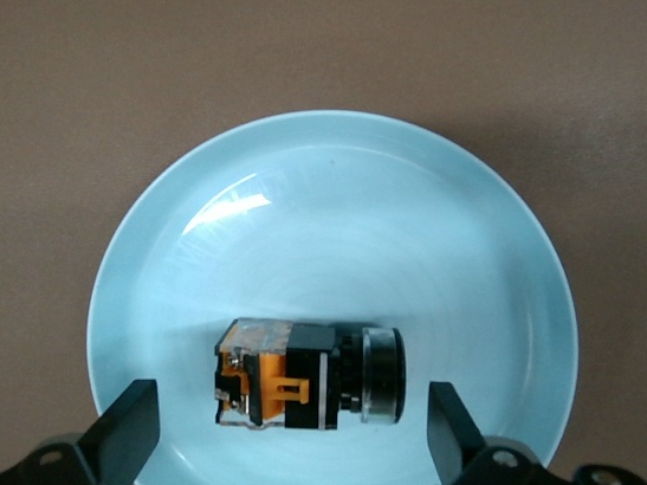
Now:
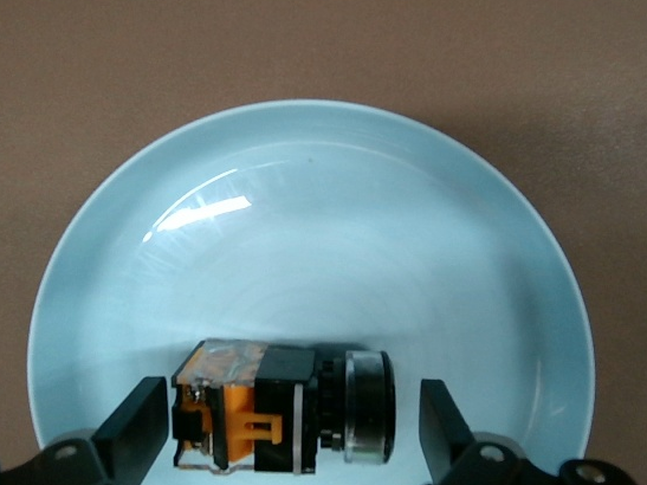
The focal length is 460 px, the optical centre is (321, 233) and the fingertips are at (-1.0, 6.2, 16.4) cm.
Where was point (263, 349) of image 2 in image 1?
[289, 326]
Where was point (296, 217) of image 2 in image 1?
[318, 211]
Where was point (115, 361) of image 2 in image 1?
[160, 336]
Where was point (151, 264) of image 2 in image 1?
[192, 252]
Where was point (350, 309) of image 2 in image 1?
[365, 291]
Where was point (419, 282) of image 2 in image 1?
[425, 268]
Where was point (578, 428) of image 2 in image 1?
[564, 399]
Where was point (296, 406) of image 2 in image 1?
[321, 371]
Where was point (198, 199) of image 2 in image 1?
[233, 195]
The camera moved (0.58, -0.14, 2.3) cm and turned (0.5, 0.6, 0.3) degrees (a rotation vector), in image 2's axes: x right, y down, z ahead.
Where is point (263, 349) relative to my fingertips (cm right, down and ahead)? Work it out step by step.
In image 1: (289, 326)
Lens distortion: small
Without the rotation = (289, 326) rotated by (-0.5, -0.6, -0.3) degrees = (285, 330)
Disparity in x = 285 - 263 = 22 px
Pixels from centre = 285 - 321 = -36 px
Depth = (focal length * move right - pixels from centre * move ahead) / disparity = (460 * 0.58 - (-36) * 2.3) / 22 = (266.8 - (-82.8)) / 22 = 349.6 / 22 = 15.9 cm
Right of the camera = (x - centre x) * depth / focal length = (263 - 321) * 15.9 / 460 = -2.0 cm
Down from the camera = (y - centre y) * depth / focal length = (349 - 233) * 15.9 / 460 = 4.0 cm
From the fingertips = (right, down, depth) - fingertips = (-2.0, 4.0, 15.9) - (-1.0, 6.2, 16.4) = (-1.0, -2.2, -0.5) cm
Would closing now pinch that exact spot? no
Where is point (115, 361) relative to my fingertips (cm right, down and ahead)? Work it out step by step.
In image 1: (160, 336)
Lens distortion: small
Without the rotation = (160, 336) rotated by (-0.5, -0.6, -0.3) degrees = (155, 341)
Disparity in x = 155 - 115 = 40 px
Pixels from centre = 155 - 321 = -166 px
Depth = (focal length * move right - pixels from centre * move ahead) / disparity = (460 * 0.58 - (-166) * 2.3) / 40 = (266.8 - (-381.8)) / 40 = 648.6 / 40 = 16.2 cm
Right of the camera = (x - centre x) * depth / focal length = (115 - 321) * 16.2 / 460 = -7.3 cm
Down from the camera = (y - centre y) * depth / focal length = (361 - 233) * 16.2 / 460 = 4.5 cm
From the fingertips = (right, down, depth) - fingertips = (-7.3, 4.5, 16.2) - (-1.0, 6.2, 16.4) = (-6.3, -1.7, -0.2) cm
Would closing now pinch that exact spot? no
